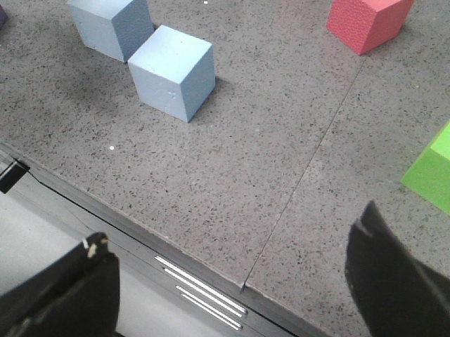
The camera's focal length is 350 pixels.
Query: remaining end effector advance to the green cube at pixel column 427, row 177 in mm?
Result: Around 174 mm
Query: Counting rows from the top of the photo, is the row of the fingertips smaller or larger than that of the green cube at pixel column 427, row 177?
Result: Larger
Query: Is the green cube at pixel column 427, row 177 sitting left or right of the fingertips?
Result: Right
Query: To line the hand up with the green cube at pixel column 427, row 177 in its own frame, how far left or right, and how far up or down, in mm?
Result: 168 mm right and 46 mm down
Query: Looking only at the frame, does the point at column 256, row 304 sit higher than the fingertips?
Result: No
